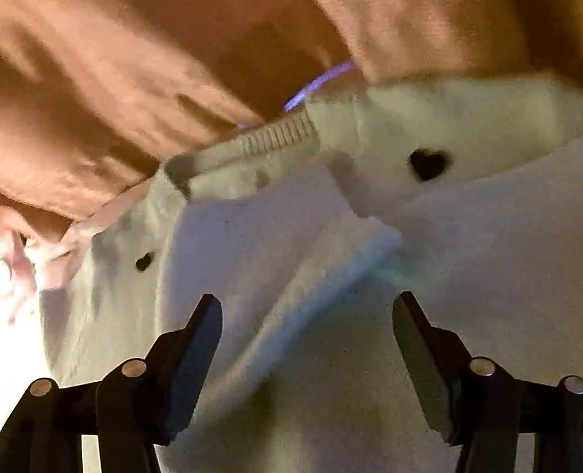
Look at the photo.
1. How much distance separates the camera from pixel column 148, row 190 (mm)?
296 mm
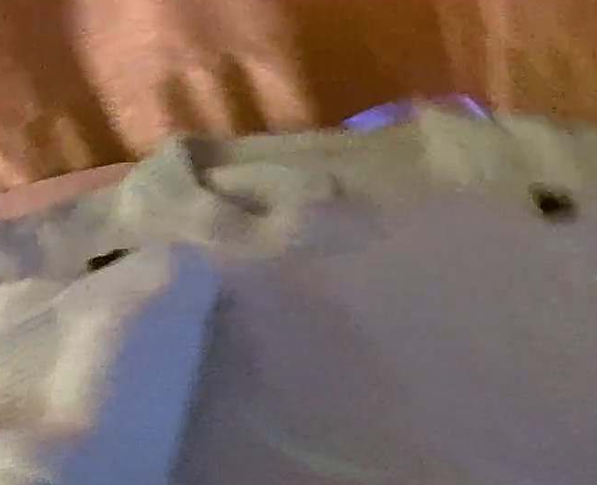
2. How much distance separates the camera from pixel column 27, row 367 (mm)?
185 mm
